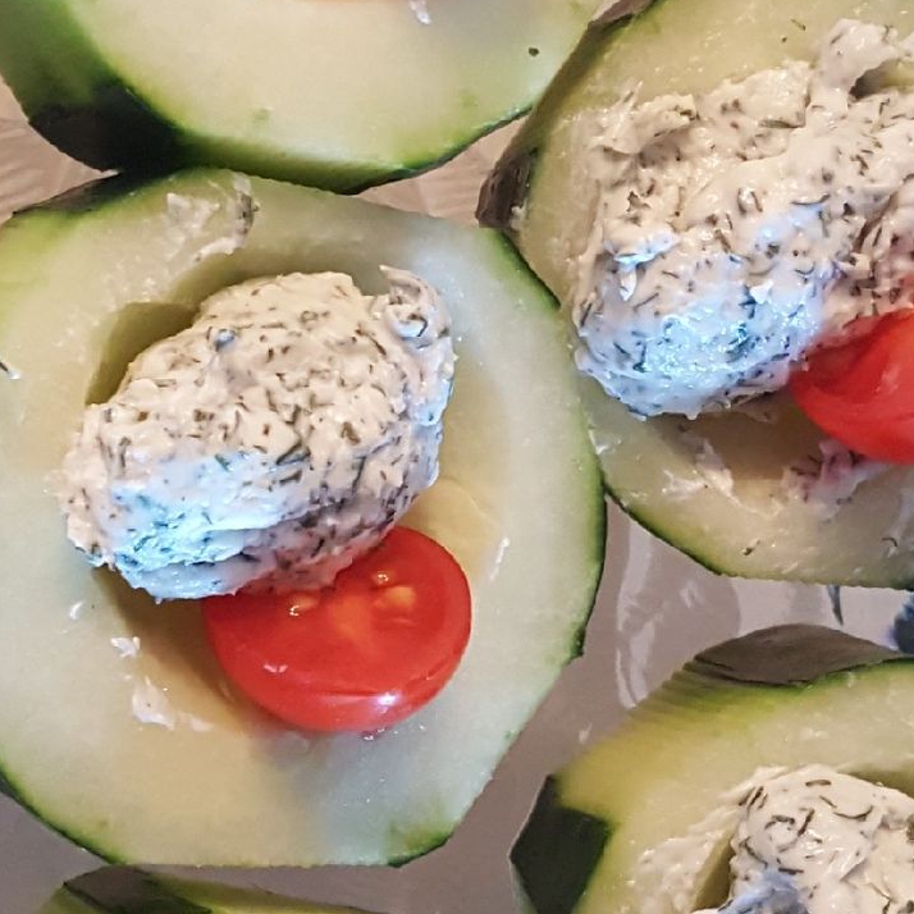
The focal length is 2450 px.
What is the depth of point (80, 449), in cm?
16.2
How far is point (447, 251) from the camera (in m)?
0.175
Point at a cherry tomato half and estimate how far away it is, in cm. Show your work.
Location: (350, 639)
Edge pixels: (224, 670), (467, 606)
Apparent span = sqrt((467 - 224)^2 + (670 - 606)^2) = 251 px
Actual span ≈ 1.7 cm
Depth = focal length * actual span / apparent span = 2450 * 1.7 / 251 = 16.6 cm
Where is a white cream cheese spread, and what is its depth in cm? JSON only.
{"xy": [775, 218], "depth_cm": 17.4}
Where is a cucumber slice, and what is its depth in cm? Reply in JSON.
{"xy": [146, 663], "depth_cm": 17.0}
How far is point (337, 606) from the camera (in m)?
0.171
